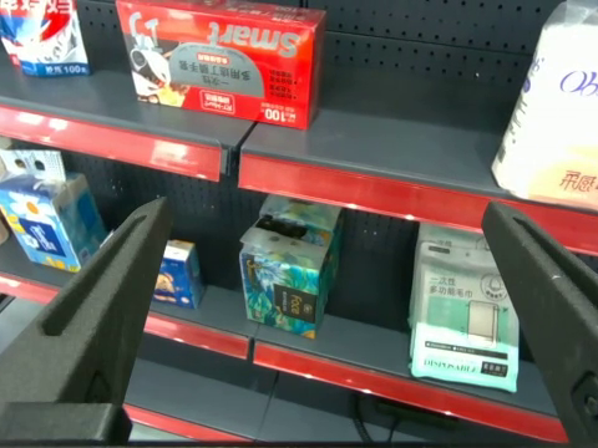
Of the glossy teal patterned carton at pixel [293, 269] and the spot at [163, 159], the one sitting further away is the glossy teal patterned carton at pixel [293, 269].
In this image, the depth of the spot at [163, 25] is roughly 46 cm.
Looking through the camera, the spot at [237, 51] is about 46 cm away.
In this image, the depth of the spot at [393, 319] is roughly 75 cm.
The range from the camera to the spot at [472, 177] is 44 cm.
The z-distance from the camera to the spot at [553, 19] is 35 cm.
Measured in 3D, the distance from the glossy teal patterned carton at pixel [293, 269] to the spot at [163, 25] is 35 cm.
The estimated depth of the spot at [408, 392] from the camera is 67 cm.
